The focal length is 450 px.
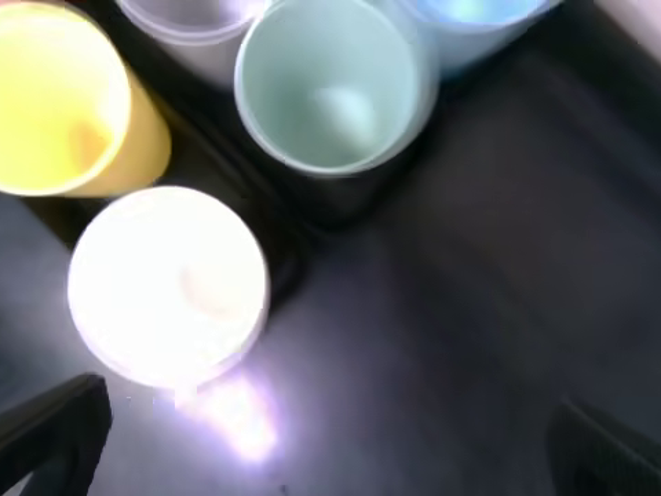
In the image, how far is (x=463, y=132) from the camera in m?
0.28

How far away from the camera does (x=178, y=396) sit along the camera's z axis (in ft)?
0.89

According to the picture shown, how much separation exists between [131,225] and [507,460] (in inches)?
10.02

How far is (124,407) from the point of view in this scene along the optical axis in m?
0.27

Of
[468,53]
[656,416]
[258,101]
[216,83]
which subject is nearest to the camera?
[258,101]

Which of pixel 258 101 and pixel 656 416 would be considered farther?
pixel 656 416

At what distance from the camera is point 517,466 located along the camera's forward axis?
0.28 meters

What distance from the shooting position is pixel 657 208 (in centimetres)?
28.3

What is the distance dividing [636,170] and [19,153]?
0.34 metres

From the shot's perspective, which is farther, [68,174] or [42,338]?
[42,338]

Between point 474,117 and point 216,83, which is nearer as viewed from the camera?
point 216,83

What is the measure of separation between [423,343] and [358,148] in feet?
0.41

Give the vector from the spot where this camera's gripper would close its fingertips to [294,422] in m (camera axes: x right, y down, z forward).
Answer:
(-0.022, 0.075, 0.174)

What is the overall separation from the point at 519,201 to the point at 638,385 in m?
0.14

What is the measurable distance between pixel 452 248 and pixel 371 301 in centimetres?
6.0

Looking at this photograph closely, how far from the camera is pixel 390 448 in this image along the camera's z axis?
0.901 feet

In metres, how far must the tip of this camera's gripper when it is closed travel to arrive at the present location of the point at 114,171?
0.16

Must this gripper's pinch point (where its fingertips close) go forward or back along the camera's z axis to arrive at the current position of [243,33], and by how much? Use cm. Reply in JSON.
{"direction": "forward", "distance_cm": 9.2}

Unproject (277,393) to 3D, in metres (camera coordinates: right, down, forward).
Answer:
(-0.032, 0.089, 0.274)

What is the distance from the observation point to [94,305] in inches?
7.09

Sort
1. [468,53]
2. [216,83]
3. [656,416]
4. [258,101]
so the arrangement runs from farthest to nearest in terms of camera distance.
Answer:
[656,416] > [216,83] > [468,53] > [258,101]

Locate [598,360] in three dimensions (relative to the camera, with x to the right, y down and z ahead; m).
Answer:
(0.167, 0.070, 0.280)

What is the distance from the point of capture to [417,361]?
0.908 ft

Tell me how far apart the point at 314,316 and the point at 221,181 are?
0.10 metres

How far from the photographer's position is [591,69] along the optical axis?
0.27 meters

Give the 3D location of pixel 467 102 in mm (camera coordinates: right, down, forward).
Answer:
(85, -90, 282)

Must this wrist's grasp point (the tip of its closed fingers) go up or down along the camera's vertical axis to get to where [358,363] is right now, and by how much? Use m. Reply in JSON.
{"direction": "down", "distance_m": 0.039}
